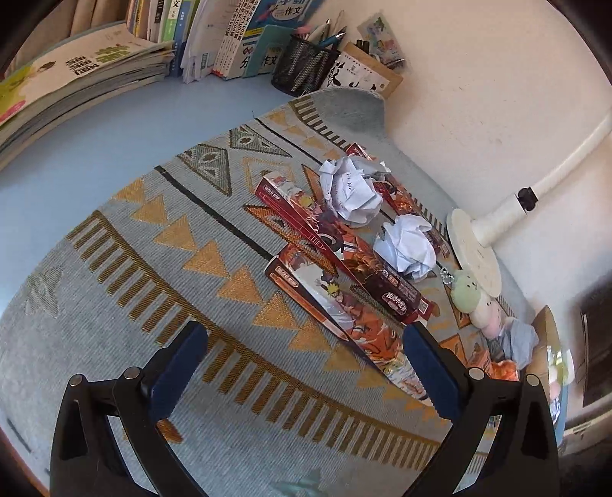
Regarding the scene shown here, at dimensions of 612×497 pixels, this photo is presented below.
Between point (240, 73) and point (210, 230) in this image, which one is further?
point (240, 73)

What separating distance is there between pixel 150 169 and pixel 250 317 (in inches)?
5.38

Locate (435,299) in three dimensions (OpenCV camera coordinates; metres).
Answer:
(0.135, 0.045, 0.212)

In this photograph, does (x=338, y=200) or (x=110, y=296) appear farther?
(x=338, y=200)

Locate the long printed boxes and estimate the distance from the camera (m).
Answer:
(337, 245), 0.168 m

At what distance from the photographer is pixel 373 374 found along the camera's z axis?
5.74 inches

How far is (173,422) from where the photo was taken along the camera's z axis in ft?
0.278

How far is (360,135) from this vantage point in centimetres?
31.2

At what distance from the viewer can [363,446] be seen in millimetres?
115

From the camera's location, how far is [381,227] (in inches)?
8.86

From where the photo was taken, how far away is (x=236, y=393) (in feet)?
0.353

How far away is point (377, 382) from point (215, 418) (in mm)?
109

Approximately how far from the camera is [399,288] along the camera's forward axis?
172mm

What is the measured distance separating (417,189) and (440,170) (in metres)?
0.094

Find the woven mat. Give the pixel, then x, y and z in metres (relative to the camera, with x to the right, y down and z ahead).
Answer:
(161,268), at (-0.084, 0.007, 0.121)

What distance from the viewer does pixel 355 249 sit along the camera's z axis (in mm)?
169

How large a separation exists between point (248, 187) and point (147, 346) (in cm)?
13.6

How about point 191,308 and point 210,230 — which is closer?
point 191,308

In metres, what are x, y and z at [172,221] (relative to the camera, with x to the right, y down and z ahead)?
(-0.087, -0.023, 0.137)
